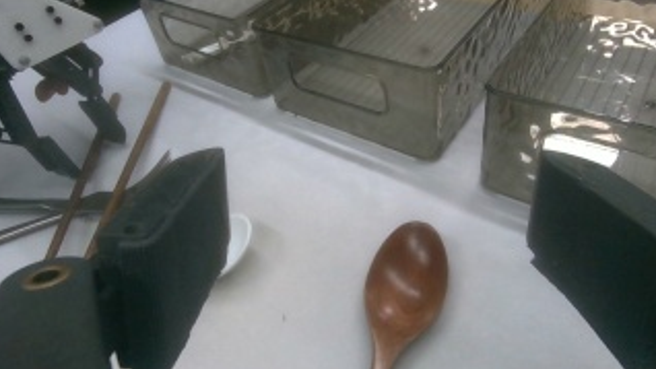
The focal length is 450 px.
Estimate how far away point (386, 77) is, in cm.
27.7
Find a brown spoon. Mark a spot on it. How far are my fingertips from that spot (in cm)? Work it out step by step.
Where the fingertips would meet: at (373, 179), depth ~ 11.2 cm
Brown spoon: at (407, 281), depth ~ 22.6 cm
Forward = object depth - fingertip depth = 22.6 - 11.2 = 11.4 cm
Right of the fingertips ~ 2.7 cm
Down from the fingertips ~ 6.0 cm
Straight-line distance = sqrt(forward**2 + right**2 + down**2) = sqrt(11.4**2 + 2.7**2 + 6.0**2) = 13.2 cm
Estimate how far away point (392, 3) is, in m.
0.492
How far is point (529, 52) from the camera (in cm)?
28.8
